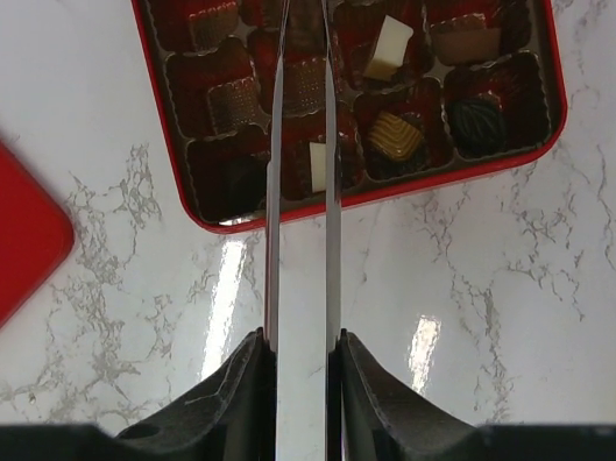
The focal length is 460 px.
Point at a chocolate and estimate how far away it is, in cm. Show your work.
Pixel: (396, 139)
Opposite edges: (372, 124), (415, 151)
Span in pixels = √((415 - 372)² + (151 - 124)²) = 51 px
Real span ≈ 2.6 cm
Distance from the camera = focal length × real span / span in pixels = 460 × 2.6 / 51 = 23.5 cm
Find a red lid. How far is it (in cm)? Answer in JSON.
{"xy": [2, 233], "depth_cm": 29.9}
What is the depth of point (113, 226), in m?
0.292
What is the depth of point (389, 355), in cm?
27.9
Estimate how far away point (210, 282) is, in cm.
28.8
